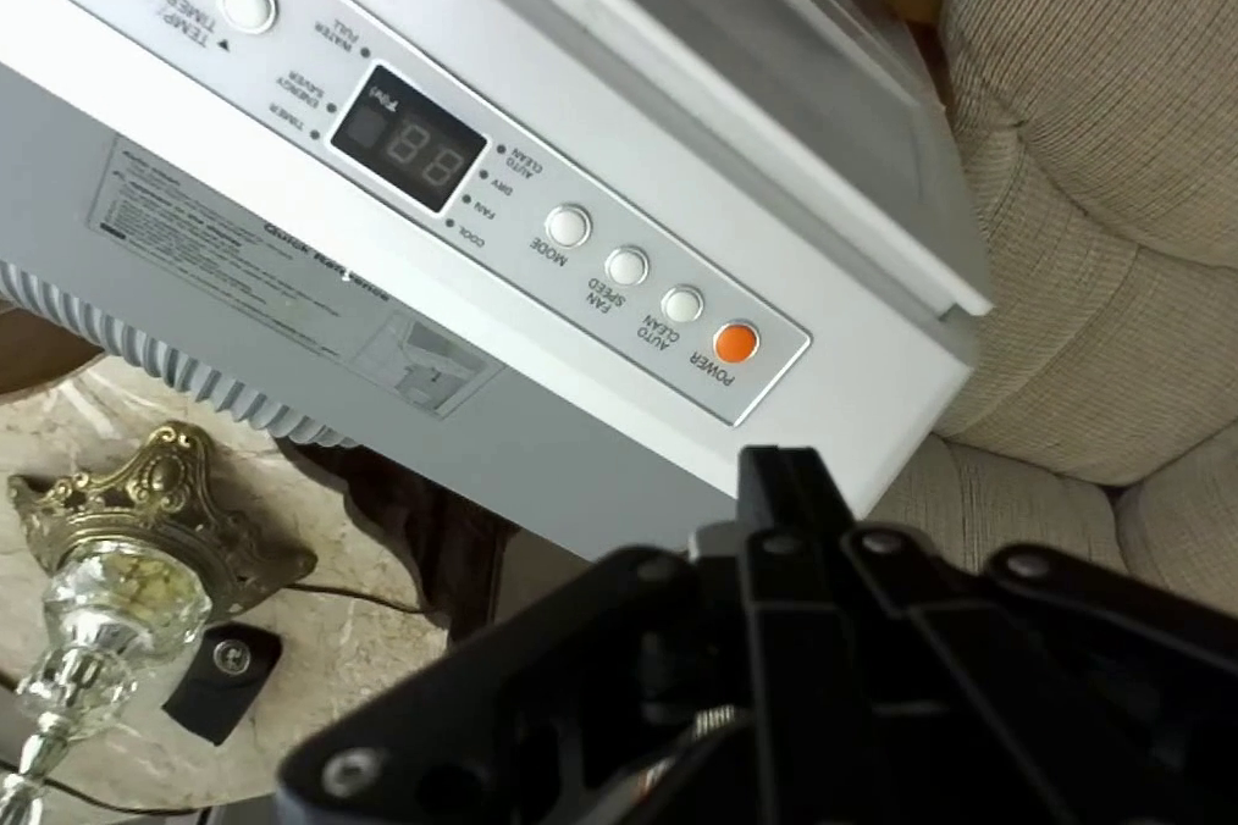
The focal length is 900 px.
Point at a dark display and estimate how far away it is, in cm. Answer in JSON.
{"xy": [403, 137], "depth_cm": 28.9}
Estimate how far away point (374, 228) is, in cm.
30.2
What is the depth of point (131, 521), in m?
0.685
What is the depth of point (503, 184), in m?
0.300
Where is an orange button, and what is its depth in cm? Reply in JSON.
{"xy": [734, 338], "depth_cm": 33.8}
